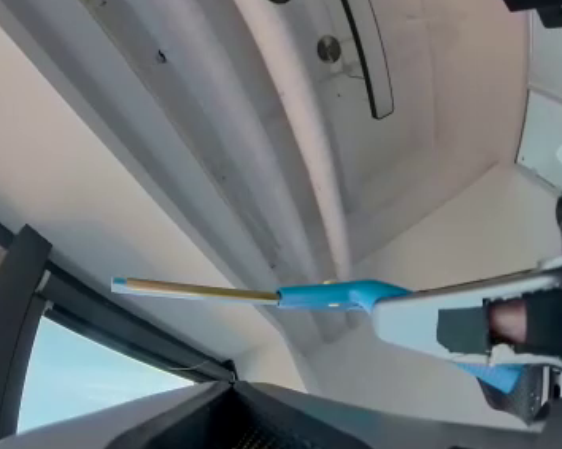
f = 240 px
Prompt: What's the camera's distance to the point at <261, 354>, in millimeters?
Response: 897

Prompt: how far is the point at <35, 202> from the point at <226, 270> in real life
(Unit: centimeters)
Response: 47.8

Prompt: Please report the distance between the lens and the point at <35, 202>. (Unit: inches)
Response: 11.6

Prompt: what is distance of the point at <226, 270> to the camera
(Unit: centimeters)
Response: 63.8

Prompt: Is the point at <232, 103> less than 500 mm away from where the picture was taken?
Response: no

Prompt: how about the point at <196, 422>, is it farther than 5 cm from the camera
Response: yes

